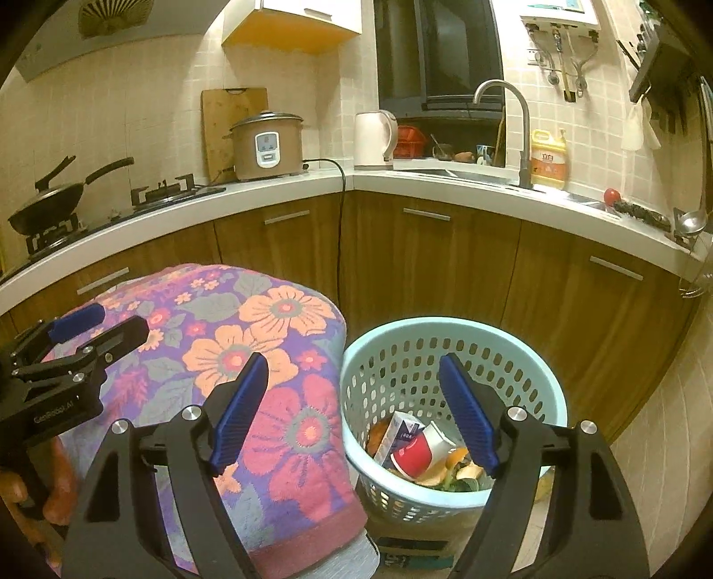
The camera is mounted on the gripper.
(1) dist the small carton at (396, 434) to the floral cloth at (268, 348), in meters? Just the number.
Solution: 0.244
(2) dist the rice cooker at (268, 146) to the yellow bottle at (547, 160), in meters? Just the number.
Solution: 0.991
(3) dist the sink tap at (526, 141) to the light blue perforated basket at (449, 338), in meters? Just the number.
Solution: 0.818
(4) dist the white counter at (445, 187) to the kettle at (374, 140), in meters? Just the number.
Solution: 0.460
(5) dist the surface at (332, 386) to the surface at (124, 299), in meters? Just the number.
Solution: 0.415
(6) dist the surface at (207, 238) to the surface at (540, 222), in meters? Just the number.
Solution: 0.745
